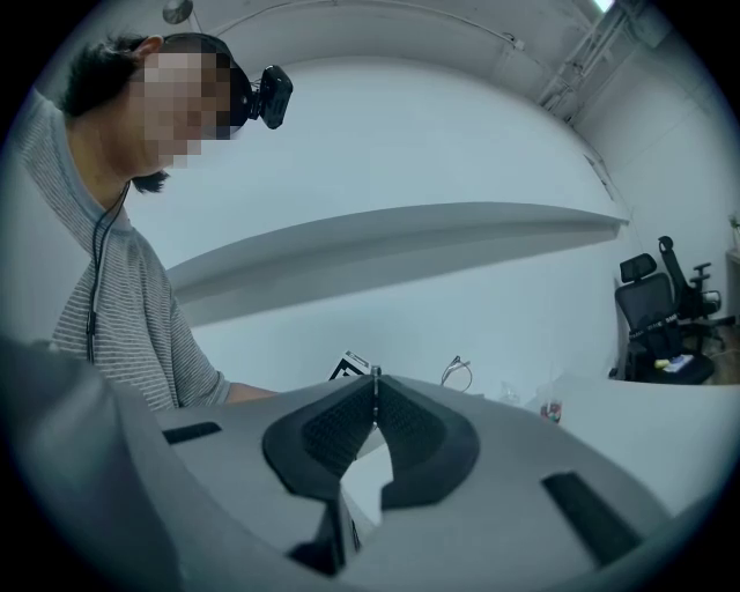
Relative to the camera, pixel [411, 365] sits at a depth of 52.4 cm.
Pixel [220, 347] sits 48.8 cm from the camera.
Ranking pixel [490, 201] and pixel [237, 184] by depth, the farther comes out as pixel [490, 201].
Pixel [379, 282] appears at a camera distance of 55.3 cm.
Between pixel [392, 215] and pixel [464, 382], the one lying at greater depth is pixel [464, 382].
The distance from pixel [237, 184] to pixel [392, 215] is 42.0 cm.
